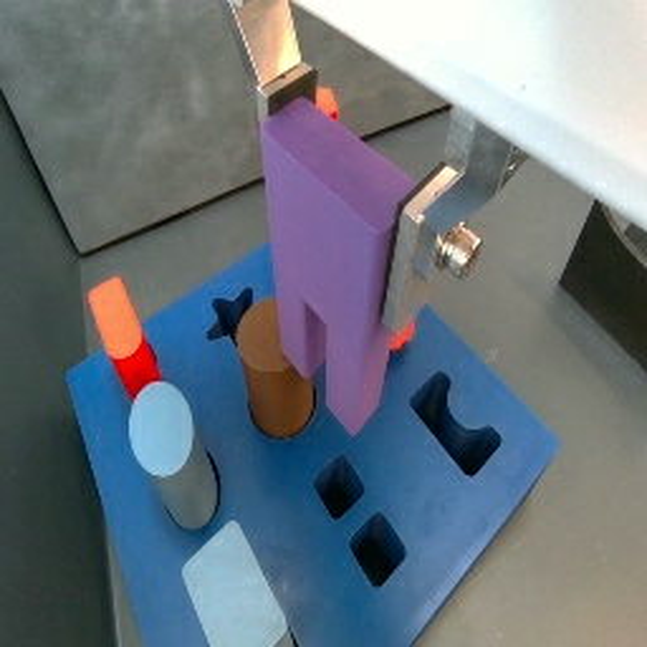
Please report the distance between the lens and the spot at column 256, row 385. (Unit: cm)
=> 21.4 centimeters
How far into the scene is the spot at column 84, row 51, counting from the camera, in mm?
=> 395 millimeters
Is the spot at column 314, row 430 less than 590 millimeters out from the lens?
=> yes
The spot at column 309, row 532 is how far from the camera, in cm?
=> 21.1 centimeters
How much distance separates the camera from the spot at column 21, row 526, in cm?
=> 20.9 centimeters
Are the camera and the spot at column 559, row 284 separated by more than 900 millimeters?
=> no
